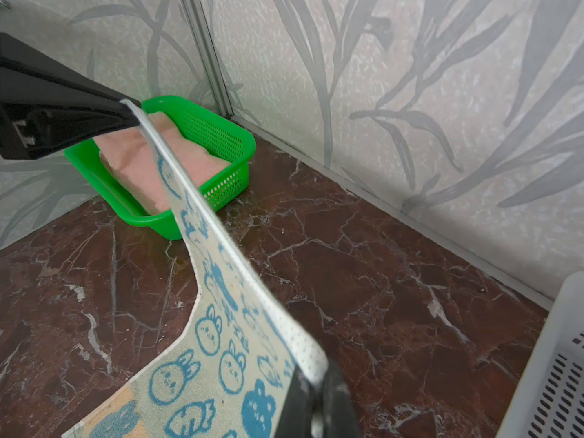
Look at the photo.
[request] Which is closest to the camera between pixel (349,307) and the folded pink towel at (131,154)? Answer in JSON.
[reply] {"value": "pixel (349,307)"}
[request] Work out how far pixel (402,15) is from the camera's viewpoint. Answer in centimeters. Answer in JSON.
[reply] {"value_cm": 34.0}
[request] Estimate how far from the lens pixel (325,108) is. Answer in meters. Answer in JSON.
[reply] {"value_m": 0.543}
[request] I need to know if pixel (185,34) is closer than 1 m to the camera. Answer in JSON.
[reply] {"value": true}
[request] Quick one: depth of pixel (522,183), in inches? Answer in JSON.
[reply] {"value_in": 13.4}
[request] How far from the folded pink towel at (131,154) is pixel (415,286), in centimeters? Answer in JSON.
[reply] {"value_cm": 63.9}
